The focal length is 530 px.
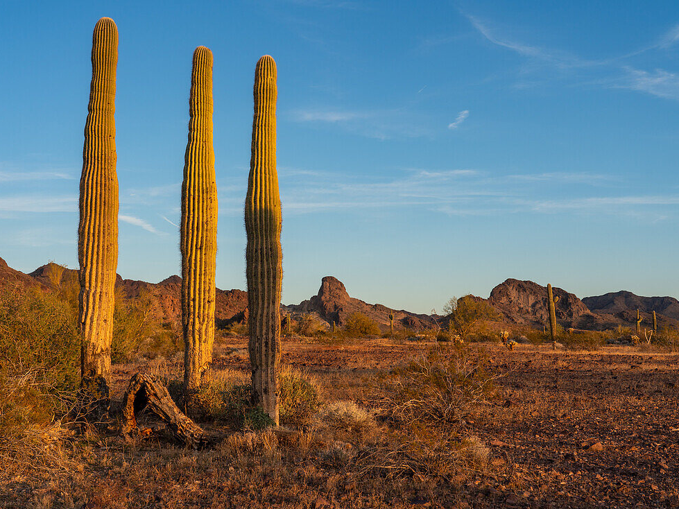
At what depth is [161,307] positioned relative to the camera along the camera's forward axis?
50028 millimetres

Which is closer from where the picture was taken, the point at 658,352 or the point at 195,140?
the point at 195,140

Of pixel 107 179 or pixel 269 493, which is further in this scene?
pixel 107 179

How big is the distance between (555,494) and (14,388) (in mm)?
6786

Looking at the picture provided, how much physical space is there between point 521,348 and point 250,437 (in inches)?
1047

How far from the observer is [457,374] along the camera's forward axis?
8272 mm

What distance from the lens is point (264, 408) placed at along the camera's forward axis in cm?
878

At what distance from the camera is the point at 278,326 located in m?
9.07

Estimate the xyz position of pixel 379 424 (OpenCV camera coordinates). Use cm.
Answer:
(72, 306, 946)

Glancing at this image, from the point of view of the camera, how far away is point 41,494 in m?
5.58

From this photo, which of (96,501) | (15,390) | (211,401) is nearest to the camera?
(96,501)

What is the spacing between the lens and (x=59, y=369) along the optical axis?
8.33 m

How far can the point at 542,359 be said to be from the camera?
22.9 m

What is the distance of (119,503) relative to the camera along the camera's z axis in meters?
5.35

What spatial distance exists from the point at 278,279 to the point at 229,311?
2361 inches

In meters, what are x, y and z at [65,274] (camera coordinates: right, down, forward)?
(-20.40, 1.47, 38.96)

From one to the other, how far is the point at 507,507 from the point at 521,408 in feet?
19.3

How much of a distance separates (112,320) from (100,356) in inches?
28.3

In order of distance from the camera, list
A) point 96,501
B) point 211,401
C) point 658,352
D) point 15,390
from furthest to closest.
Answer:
point 658,352, point 211,401, point 15,390, point 96,501

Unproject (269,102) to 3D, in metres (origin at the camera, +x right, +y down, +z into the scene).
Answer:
(-1.35, -2.92, 10.12)

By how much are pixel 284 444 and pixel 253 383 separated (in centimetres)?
175

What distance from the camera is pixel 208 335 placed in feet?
32.1

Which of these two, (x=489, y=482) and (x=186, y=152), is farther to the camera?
(x=186, y=152)
